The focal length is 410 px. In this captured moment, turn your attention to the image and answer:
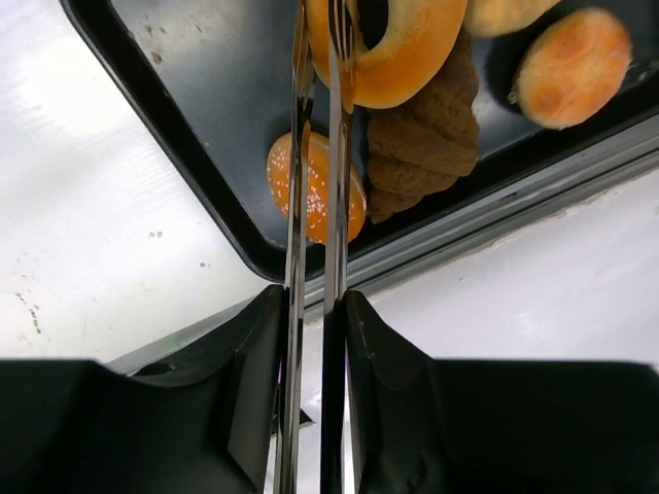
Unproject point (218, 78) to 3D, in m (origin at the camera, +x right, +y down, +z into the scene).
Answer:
(-0.067, -0.104, 0.244)

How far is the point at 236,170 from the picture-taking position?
27.4 cm

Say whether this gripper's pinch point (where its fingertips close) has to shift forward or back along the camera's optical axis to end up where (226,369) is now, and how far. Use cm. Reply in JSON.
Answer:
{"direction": "back", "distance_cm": 7.7}

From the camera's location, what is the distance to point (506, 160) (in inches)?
11.41

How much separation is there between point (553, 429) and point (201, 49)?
260 mm

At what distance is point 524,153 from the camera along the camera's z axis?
28.9 cm

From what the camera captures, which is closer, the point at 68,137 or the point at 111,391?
the point at 111,391

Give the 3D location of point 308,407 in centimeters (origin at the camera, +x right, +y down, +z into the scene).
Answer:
(-2.1, 15.6, 40.4)

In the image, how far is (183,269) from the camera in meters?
0.309

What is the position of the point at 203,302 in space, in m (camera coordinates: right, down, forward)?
(-0.102, 0.041, 0.327)

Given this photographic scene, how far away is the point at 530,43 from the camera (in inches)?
10.10

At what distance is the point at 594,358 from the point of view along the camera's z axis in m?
0.426

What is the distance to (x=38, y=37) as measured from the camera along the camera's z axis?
0.222 m

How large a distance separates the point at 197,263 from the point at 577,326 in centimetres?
36.2

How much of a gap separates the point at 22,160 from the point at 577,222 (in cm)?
40.7

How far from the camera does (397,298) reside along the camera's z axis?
345 millimetres

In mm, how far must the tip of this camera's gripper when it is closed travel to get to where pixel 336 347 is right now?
26

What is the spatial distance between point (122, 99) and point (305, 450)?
14.97 inches

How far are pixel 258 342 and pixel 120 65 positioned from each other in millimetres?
198

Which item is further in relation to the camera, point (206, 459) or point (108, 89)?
point (108, 89)

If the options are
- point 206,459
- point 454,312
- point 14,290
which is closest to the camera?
point 206,459

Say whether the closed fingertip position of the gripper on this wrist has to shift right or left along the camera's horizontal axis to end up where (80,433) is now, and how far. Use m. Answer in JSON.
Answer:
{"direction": "left", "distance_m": 0.016}

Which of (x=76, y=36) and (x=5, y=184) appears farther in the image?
(x=5, y=184)

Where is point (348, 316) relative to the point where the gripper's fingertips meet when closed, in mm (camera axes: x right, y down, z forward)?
(12, 2, -31)

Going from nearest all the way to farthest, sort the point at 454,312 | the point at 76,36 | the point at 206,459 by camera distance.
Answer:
the point at 206,459 → the point at 76,36 → the point at 454,312

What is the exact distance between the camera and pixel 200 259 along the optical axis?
1.006 ft

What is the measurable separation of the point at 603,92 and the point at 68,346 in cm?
43.2
